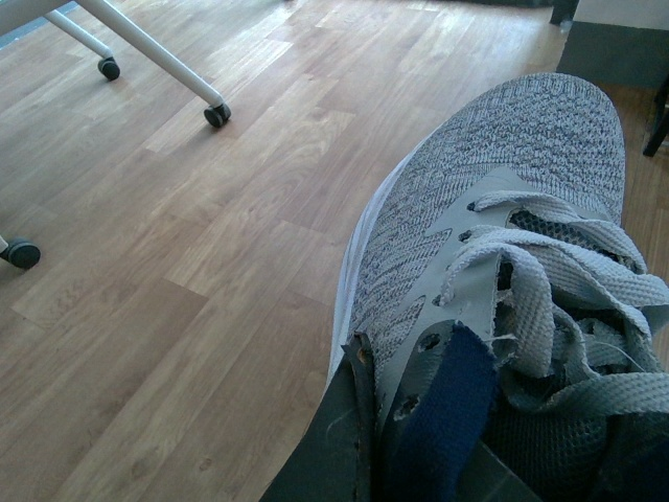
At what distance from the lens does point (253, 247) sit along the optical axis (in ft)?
2.44

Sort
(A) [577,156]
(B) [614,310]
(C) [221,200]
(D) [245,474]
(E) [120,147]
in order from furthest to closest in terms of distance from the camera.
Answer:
(E) [120,147] → (C) [221,200] → (D) [245,474] → (A) [577,156] → (B) [614,310]

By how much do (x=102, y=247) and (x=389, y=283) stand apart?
32.35 inches

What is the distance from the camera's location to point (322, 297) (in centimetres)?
65.9

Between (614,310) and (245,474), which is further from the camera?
(245,474)

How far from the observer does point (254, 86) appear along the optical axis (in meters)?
1.10

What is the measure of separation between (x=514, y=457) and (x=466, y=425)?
3.7cm

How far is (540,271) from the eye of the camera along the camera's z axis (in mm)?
88

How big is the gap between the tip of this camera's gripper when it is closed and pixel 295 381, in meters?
0.51

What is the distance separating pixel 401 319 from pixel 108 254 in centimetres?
81.7

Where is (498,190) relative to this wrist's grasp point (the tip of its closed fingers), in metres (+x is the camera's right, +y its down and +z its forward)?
(0.040, -0.041, 0.023)

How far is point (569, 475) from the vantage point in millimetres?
85

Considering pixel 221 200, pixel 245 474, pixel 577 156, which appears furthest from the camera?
pixel 221 200

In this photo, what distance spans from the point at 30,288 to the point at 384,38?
106.3cm

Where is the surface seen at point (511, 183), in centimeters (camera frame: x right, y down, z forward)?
(5.8, -2.4, 13.4)

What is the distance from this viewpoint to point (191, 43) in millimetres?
1306

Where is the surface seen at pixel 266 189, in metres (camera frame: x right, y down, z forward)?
(-0.135, -0.134, 0.834)

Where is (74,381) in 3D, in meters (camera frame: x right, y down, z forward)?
(-0.396, 0.190, 0.631)

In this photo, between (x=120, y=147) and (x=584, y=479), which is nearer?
(x=584, y=479)

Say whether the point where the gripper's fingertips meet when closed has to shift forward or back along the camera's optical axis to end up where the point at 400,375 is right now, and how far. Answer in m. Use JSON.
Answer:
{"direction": "back", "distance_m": 0.023}

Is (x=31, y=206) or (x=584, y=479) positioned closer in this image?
(x=584, y=479)

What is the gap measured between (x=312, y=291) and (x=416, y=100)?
54.8 centimetres

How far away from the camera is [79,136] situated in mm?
1063

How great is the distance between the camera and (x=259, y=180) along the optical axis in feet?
2.81

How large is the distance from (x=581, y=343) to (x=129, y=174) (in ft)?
3.31

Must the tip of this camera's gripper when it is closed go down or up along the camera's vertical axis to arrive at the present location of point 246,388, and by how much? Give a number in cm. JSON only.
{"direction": "down", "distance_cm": 16.4}

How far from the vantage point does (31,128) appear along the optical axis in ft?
3.67
